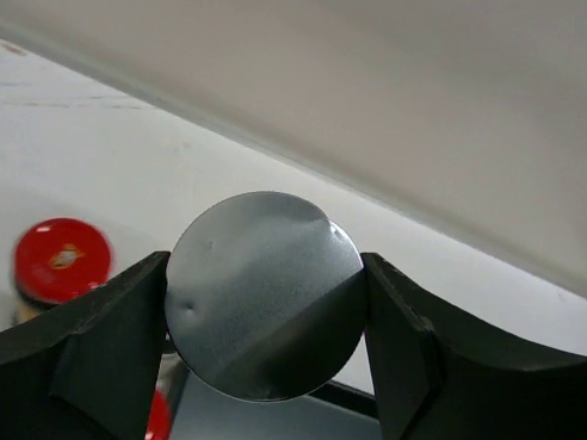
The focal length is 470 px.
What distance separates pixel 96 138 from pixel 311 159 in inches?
11.94

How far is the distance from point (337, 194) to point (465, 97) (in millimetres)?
218

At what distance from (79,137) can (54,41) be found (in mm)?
161

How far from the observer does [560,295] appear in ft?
2.64

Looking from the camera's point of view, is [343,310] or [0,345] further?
[343,310]

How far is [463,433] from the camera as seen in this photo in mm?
68

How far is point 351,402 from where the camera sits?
501 mm

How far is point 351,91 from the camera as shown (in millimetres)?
606

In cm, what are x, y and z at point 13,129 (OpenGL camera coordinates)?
(-31.6, 10.2, -51.0)

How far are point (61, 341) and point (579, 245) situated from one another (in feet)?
2.86

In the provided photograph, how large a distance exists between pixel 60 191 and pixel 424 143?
1.549 ft

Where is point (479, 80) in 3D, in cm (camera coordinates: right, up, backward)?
(22.7, 17.1, -57.1)

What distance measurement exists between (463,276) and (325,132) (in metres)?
0.30

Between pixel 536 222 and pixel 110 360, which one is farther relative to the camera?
pixel 536 222

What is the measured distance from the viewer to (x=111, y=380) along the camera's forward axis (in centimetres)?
9.5

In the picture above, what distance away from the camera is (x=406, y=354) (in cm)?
9.8

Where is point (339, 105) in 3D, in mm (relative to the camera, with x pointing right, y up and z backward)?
(61, 154, -625)

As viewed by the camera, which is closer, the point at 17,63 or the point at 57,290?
the point at 57,290

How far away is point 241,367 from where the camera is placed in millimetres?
124

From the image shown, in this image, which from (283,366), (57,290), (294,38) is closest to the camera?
(283,366)

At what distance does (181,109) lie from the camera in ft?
2.11

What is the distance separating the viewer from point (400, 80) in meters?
0.58

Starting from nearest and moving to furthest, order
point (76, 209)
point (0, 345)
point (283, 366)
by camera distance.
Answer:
point (0, 345) < point (283, 366) < point (76, 209)
